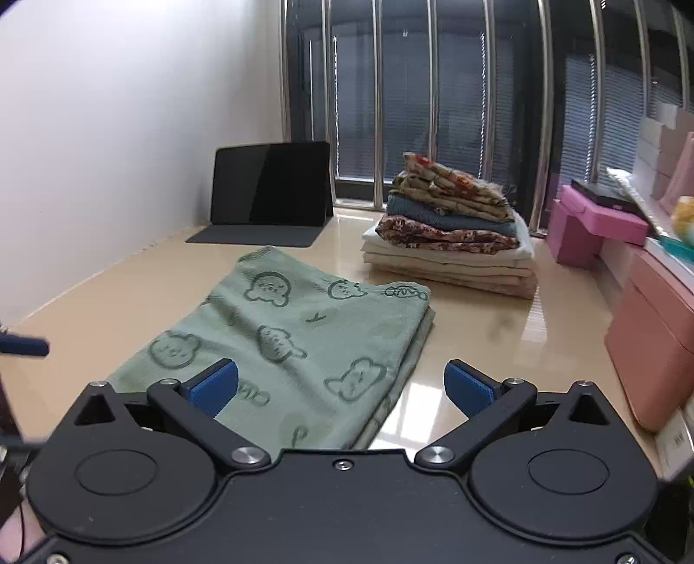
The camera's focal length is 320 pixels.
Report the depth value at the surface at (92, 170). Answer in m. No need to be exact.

0.46 meters.

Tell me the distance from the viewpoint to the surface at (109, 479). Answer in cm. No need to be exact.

4 centimeters.

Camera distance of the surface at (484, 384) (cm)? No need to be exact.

10 centimeters.

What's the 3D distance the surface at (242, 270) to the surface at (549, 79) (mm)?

732 millimeters.

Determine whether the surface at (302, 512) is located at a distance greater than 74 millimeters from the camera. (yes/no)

No.

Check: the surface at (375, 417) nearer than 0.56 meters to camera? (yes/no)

Yes.

